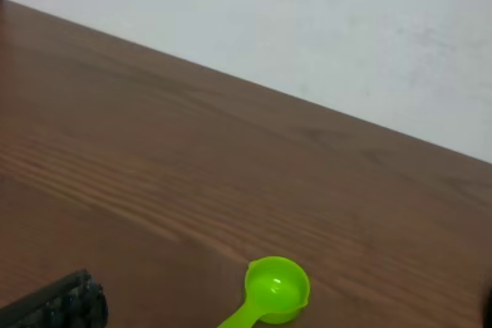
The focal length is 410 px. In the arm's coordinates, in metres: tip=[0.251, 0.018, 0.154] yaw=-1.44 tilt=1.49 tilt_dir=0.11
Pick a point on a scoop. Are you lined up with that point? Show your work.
Scoop: at (278, 283)
Where the gripper would land if lowered vertically: below the picture
Error right in the picture ≈ 0.028 m
Error up in the picture ≈ 0.149 m
Picture right, in the arm's axes = (cos(yaw), sin(yaw)) = (cos(-1.44), sin(-1.44)) = (0.130, -0.991)
Picture up, in the arm's axes = (-sin(yaw), cos(yaw)) = (0.991, 0.130)
Move = error right · picture right + error up · picture up = 0.028 · (0.130, -0.991) + 0.149 · (0.991, 0.130) = (0.151, -0.008) m
New position = tip + move = (0.251, 0.018) + (0.151, -0.008) = (0.402, 0.010) m
Length of the move = √(0.151² + (-0.008)²) = 0.151 m
Lined up (within 0.02 m)? 0.151 ≥ 0.02, so no
